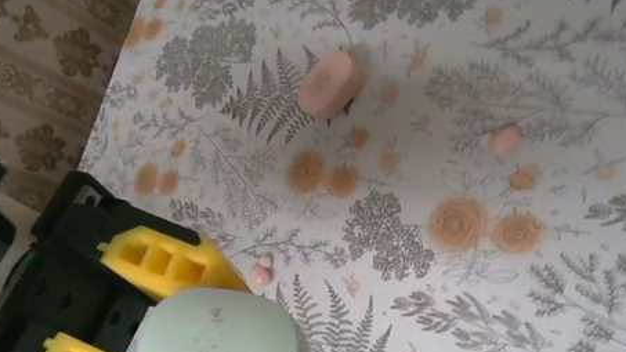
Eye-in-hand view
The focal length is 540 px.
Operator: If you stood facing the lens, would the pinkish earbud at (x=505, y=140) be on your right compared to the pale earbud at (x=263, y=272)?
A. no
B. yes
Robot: A. no
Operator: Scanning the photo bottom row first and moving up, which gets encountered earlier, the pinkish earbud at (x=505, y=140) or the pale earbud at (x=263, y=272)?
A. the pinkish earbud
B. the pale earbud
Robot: B. the pale earbud
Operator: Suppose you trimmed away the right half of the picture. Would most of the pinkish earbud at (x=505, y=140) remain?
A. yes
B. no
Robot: B. no
